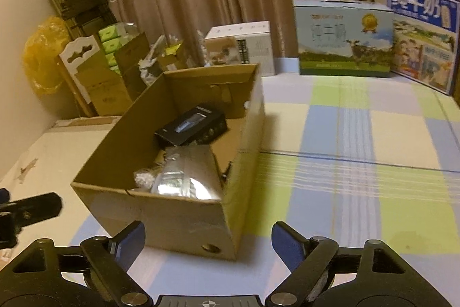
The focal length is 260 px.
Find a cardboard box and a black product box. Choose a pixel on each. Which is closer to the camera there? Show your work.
Cardboard box: pixel (179, 224), depth ≈ 28.1 cm
Black product box: pixel (202, 124), depth ≈ 48.4 cm
Compare the depths: 28.1 < 48.4
Closer to the camera: cardboard box
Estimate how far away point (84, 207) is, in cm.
85.5
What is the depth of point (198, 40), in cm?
164.3
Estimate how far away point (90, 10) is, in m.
1.52
